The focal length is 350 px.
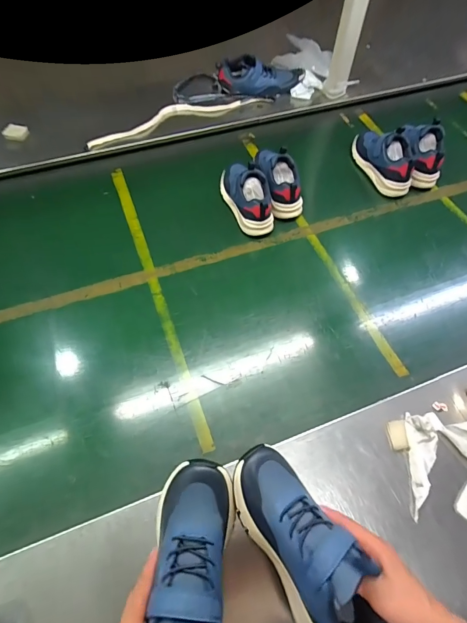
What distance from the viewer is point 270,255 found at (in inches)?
28.24

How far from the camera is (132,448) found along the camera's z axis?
1.710 feet

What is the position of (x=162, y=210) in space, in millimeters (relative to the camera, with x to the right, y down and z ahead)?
(-158, -226, 779)

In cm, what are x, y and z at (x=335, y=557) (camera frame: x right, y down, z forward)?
(9.4, 22.8, 32.3)

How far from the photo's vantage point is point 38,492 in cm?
48.8

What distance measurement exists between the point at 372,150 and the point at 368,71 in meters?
0.454

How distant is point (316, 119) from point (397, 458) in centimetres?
91.0

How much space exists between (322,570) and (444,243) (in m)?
0.683

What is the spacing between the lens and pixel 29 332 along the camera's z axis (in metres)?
0.599

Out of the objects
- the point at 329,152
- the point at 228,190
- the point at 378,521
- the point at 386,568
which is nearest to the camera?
the point at 386,568

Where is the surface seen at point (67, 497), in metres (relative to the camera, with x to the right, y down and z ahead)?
(-0.232, 0.259, 0.486)

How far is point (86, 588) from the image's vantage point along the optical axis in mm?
418

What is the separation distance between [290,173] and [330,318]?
0.328m

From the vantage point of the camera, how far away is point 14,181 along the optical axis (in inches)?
30.61

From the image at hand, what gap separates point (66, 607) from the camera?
407mm

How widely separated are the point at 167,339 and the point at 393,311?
42.0 centimetres

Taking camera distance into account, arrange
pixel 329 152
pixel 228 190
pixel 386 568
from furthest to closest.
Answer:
1. pixel 329 152
2. pixel 228 190
3. pixel 386 568

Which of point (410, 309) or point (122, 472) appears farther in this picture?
point (410, 309)

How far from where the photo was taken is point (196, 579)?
32.0cm

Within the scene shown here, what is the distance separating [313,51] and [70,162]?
775 millimetres

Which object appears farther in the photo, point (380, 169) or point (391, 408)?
point (380, 169)

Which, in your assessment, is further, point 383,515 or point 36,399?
point 36,399

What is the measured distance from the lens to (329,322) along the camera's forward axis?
640 mm
